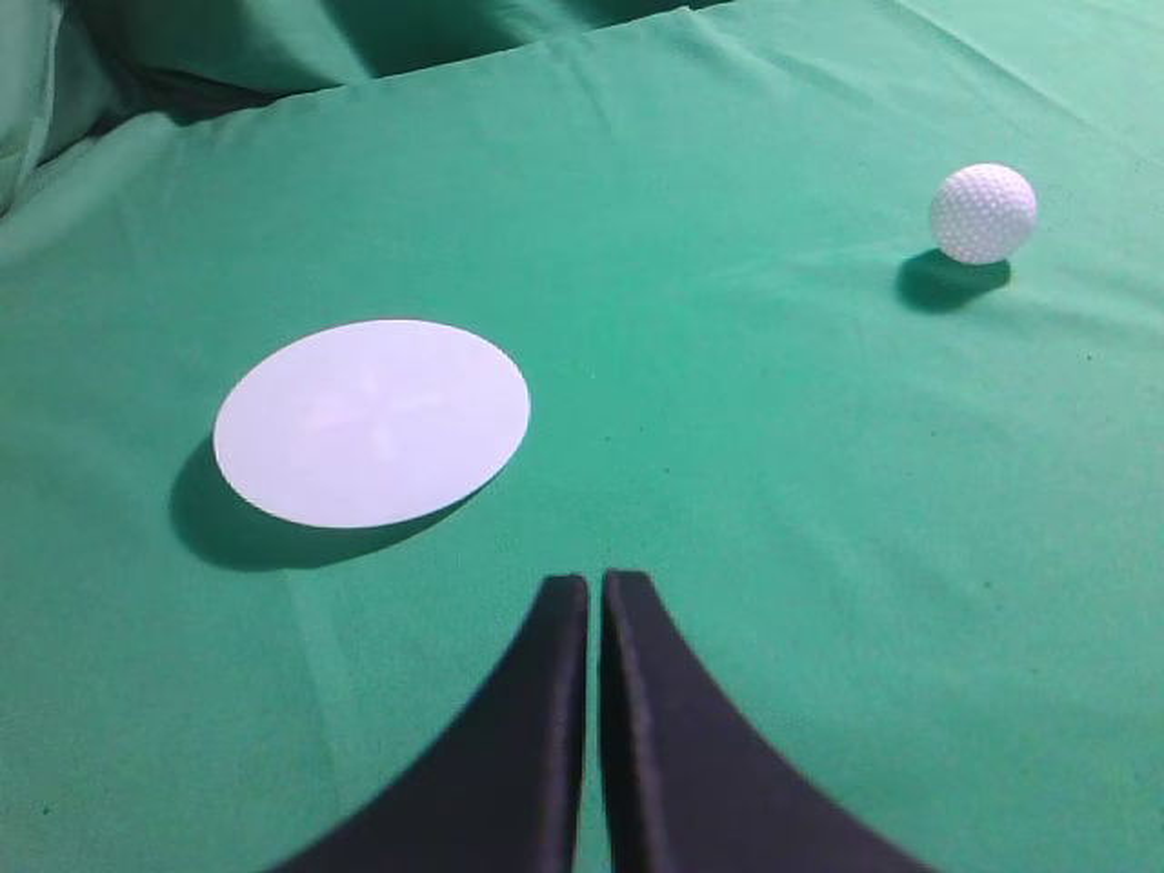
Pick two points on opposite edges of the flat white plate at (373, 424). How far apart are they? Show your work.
Actual size ≈ 11.9 cm
Edge pixels: (215, 423), (528, 423)
Size in the image = 528 − 215 = 313 px
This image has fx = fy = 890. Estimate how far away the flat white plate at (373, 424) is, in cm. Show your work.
Depth = focal length × actual size ÷ size in the image = 890 × 11.9 ÷ 313 = 33.8 cm
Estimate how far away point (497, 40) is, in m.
0.684
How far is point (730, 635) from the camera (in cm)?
25.6
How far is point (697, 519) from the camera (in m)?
0.292
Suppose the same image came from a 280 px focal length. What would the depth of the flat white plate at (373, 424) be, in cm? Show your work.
Depth = focal length × actual size ÷ size in the image = 280 × 11.9 ÷ 313 = 10.6 cm
